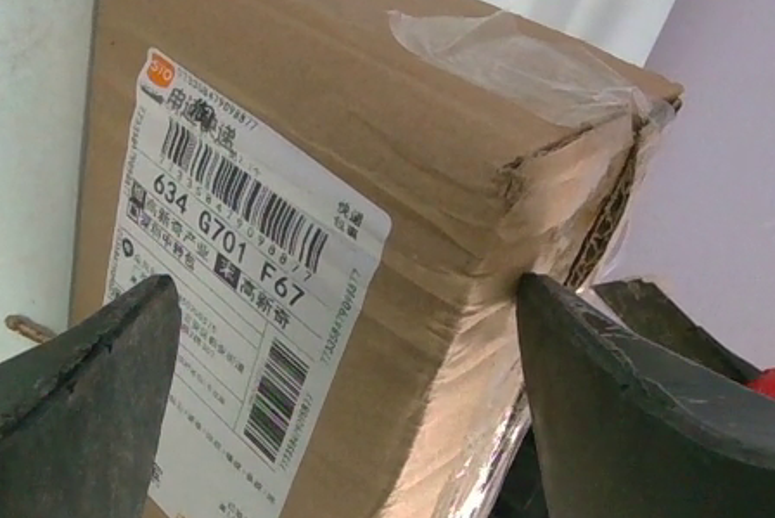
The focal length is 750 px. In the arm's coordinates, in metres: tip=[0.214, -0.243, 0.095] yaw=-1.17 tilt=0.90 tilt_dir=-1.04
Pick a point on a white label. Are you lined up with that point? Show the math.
White label: pixel (243, 224)
Going straight down, the gripper lands at: (331, 280)
Error right in the picture ≈ -0.001 m
Error up in the picture ≈ 0.002 m
Picture right, in the arm's axes = (cos(yaw), sin(yaw)) = (cos(-1.17), sin(-1.17)) = (0.390, -0.921)
Picture up, in the arm's axes = (-sin(yaw), cos(yaw)) = (0.921, 0.390)
Move = error right * picture right + error up * picture up = -0.001 * (0.390, -0.921) + 0.002 * (0.921, 0.390) = (0.001, 0.002) m
Target = tip + move = (0.214, -0.243) + (0.001, 0.002) = (0.215, -0.241) m
Distance to move = sqrt(0.001^2 + 0.002^2) = 0.002 m
Lined up (within 0.02 m)? 0.002 < 0.02, so yes
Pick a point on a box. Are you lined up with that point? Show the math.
Box: pixel (365, 146)
Going straight down, the gripper lands at: (331, 280)
Error right in the picture ≈ 0.009 m
Error up in the picture ≈ 0.029 m
Picture right, in the arm's axes = (cos(yaw), sin(yaw)) = (cos(-1.17), sin(-1.17)) = (0.390, -0.921)
Picture up, in the arm's axes = (-sin(yaw), cos(yaw)) = (0.921, 0.390)
Move = error right * picture right + error up * picture up = 0.009 * (0.390, -0.921) + 0.029 * (0.921, 0.390) = (0.030, 0.003) m
Target = tip + move = (0.214, -0.243) + (0.030, 0.003) = (0.244, -0.240) m
Distance to move = sqrt(0.030^2 + 0.003^2) = 0.030 m
Lined up (within 0.02 m)? 0.030 >= 0.02, so no
